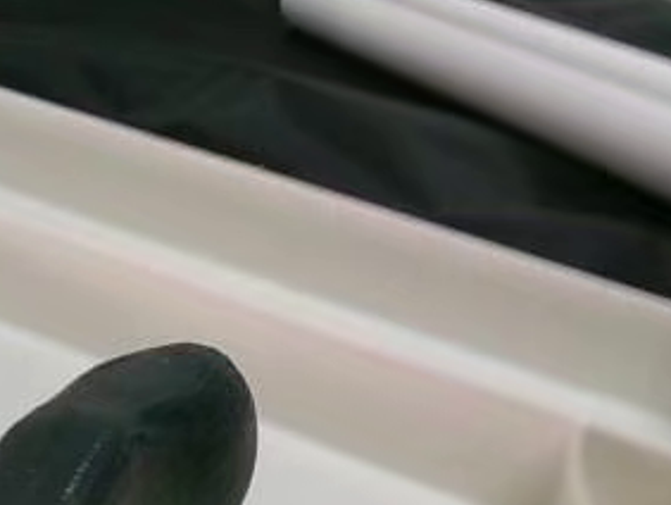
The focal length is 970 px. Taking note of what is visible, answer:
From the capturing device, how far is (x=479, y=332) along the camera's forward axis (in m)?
0.24

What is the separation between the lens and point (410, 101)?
411mm

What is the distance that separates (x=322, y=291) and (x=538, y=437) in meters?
0.08

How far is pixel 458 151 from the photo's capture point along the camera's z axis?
0.37 metres

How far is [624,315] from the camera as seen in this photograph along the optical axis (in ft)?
0.71

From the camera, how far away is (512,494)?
0.655 feet

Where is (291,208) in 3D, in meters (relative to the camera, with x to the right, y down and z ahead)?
(-0.011, -0.011, 0.252)

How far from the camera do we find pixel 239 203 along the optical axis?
0.26 meters

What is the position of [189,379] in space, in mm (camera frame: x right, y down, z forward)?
(-13, 12, 89)

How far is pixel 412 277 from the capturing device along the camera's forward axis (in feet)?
0.79

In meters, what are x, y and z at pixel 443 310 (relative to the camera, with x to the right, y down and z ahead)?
(0.028, 0.015, 0.240)

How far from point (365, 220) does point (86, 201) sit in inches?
3.24

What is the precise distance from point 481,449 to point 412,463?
0.02m

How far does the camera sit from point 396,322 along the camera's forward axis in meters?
0.25

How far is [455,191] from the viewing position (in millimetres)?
342
